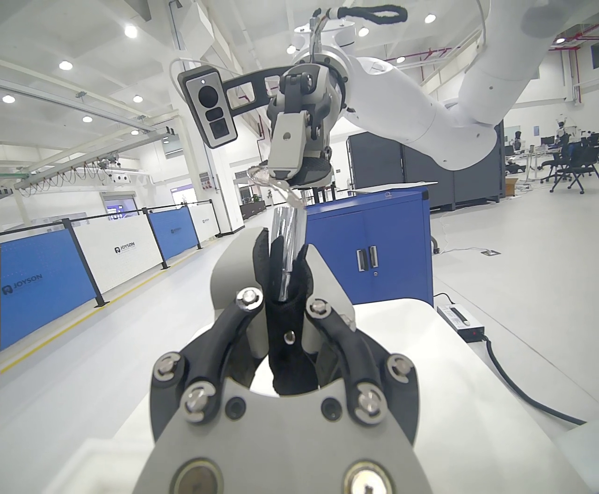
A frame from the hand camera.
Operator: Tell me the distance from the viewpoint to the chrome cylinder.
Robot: approx. 12 cm
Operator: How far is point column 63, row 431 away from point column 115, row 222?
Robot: approx. 307 cm
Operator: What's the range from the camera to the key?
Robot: I can't find the key in this picture.
